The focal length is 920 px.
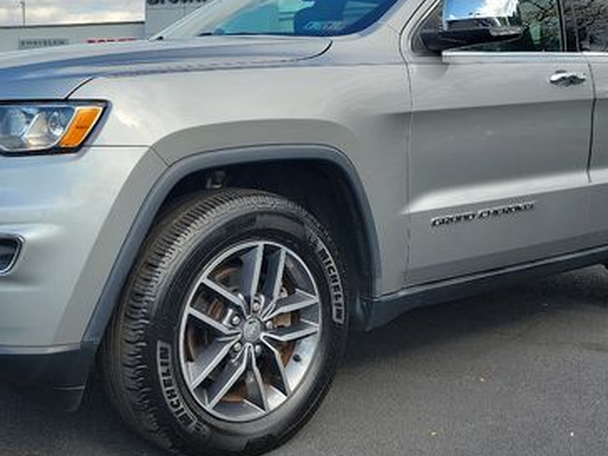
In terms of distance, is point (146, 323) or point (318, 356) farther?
point (318, 356)

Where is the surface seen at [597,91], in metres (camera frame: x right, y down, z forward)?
(1.33, -0.62, 4.21)

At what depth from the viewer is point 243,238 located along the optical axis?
295cm

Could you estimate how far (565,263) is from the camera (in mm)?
4251

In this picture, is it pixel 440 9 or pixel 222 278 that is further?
pixel 440 9

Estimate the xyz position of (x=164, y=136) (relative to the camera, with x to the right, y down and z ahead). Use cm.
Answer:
(-41, -27, 268)

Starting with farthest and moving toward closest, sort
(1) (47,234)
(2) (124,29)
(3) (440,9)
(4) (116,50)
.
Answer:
(2) (124,29) → (3) (440,9) → (4) (116,50) → (1) (47,234)

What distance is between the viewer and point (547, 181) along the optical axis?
13.1 feet

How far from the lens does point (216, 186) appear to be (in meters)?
3.06

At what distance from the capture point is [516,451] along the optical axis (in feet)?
10.6

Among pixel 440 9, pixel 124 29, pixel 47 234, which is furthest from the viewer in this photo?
pixel 124 29

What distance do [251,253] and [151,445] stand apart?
69 cm

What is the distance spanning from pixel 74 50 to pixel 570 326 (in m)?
3.06

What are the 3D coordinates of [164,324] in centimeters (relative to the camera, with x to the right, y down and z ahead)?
(-42, 29, 275)

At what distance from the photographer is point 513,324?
491 cm

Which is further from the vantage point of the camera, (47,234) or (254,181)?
(254,181)

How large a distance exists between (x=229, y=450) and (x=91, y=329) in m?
0.65

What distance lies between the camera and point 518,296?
555 cm

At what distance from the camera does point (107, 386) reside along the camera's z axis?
2.84m

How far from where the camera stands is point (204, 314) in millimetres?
2937

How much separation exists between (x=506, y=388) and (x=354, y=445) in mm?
933

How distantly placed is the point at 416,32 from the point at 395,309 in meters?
1.05

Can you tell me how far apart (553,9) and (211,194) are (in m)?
2.11
